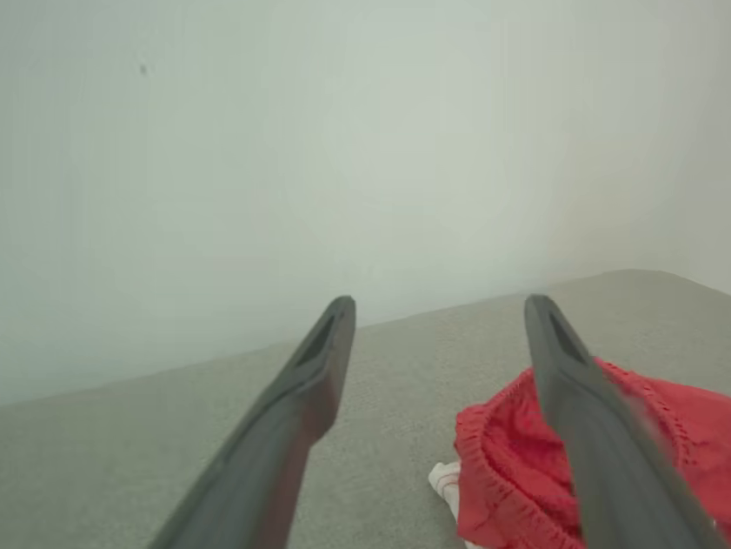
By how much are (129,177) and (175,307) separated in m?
0.149

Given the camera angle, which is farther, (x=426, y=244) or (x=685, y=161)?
(x=685, y=161)

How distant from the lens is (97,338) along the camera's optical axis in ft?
1.653

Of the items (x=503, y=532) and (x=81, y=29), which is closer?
(x=503, y=532)

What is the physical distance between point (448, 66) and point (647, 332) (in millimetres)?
394

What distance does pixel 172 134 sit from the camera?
45.8 centimetres

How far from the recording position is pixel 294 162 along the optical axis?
1.650ft

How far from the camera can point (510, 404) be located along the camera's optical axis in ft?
0.634

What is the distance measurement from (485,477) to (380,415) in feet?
0.398

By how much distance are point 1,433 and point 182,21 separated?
374 mm

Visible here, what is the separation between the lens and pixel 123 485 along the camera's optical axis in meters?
0.255

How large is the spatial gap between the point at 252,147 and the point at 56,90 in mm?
175

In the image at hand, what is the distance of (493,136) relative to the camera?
1.880 feet

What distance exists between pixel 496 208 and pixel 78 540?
1.853 feet

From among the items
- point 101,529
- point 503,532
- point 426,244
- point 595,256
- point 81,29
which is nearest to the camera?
point 503,532

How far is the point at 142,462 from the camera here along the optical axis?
0.270 m

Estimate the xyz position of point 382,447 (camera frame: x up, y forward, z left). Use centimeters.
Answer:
(-10.9, 26.8, -1.1)

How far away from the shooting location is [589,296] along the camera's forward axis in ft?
1.575

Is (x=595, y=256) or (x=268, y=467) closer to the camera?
(x=268, y=467)

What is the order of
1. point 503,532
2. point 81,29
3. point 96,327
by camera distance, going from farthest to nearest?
point 96,327, point 81,29, point 503,532

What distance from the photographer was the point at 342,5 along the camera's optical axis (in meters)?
0.462

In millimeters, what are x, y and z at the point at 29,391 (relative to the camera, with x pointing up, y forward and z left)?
(-126, 500, 359)

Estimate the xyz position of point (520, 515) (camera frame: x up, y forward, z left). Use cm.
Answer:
(-10.4, 17.4, -6.6)
